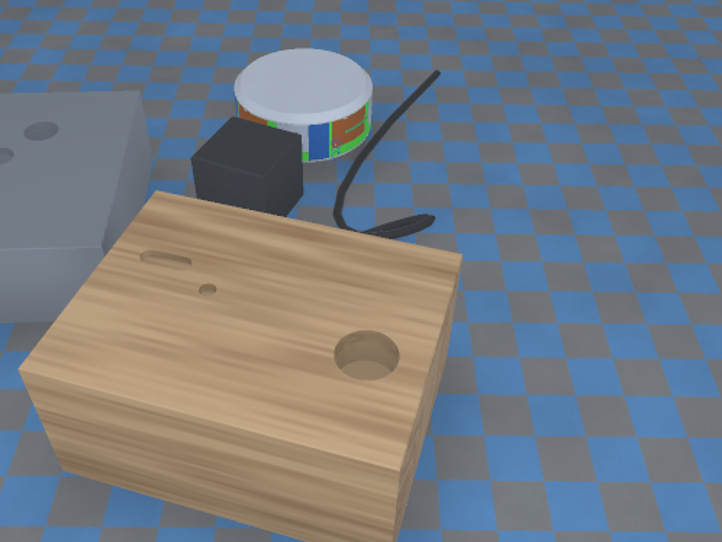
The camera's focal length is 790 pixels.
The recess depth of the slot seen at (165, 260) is 0.4 cm.
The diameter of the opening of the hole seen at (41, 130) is 1.8 cm.
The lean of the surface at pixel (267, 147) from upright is 90°.
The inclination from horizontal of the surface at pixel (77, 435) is 90°.
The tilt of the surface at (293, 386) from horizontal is 0°.
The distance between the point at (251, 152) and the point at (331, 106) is 7.2 cm.
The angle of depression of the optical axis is 44°.
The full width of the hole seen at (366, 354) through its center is 2.4 cm.
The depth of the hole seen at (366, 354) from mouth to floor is 1.8 cm.
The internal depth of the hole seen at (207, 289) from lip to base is 0.4 cm.
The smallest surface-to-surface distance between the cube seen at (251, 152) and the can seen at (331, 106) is 2.1 cm.
